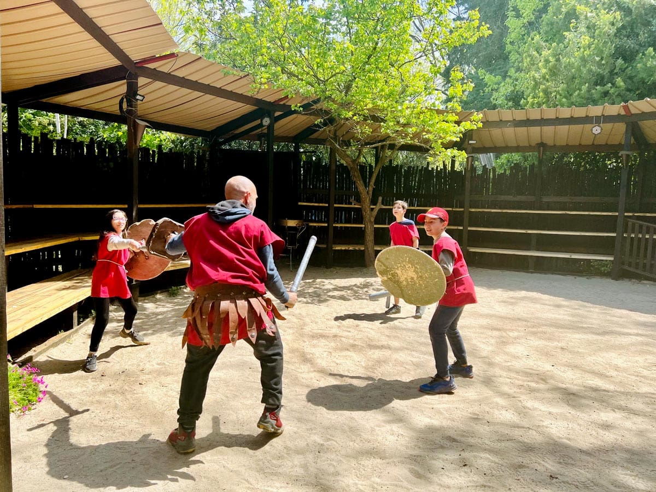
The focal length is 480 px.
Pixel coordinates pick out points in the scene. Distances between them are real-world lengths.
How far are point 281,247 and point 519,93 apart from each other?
19.6 m

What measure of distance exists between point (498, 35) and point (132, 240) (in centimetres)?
2452

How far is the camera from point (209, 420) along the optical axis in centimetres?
353

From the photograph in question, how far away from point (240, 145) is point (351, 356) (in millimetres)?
15436

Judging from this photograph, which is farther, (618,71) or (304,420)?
(618,71)

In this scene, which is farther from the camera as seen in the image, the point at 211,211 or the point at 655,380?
the point at 655,380

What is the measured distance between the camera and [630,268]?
9.76 m

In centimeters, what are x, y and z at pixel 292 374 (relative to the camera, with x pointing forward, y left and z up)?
(456, 34, -121)

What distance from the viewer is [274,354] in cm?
318

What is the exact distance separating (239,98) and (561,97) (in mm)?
10659

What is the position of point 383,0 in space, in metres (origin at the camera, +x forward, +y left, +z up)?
(7.75, -0.89, 3.92)

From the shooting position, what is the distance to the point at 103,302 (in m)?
4.57

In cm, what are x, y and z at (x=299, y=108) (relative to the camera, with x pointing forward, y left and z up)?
(854, 51, 243)

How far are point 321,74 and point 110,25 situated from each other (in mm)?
3944

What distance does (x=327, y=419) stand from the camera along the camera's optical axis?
11.8 ft

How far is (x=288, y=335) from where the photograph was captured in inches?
228

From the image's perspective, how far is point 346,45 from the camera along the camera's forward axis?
25.2 ft

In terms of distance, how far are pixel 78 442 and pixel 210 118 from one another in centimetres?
793

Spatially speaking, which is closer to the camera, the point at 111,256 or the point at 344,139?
the point at 111,256

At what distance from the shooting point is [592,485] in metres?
2.73

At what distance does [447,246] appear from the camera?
155 inches

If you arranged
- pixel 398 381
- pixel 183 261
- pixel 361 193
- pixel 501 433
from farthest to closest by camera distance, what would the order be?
pixel 361 193 > pixel 183 261 > pixel 398 381 > pixel 501 433

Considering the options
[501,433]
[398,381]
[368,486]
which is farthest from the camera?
[398,381]
